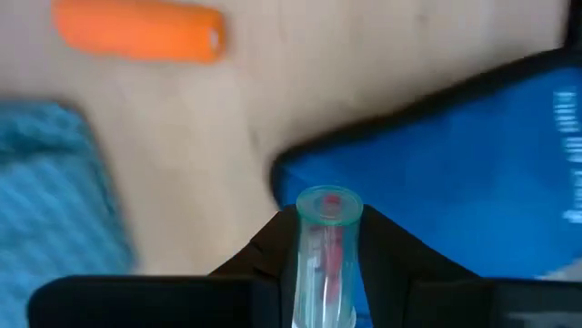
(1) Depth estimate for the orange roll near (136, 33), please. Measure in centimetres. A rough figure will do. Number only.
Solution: 19
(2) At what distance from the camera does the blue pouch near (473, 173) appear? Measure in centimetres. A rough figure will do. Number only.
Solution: 20
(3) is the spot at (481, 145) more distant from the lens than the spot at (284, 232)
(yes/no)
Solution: yes
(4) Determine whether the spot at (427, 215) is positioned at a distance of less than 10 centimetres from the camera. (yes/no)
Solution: no
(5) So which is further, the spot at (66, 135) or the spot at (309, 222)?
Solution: spot at (66, 135)
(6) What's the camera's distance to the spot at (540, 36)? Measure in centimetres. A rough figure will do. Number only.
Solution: 22
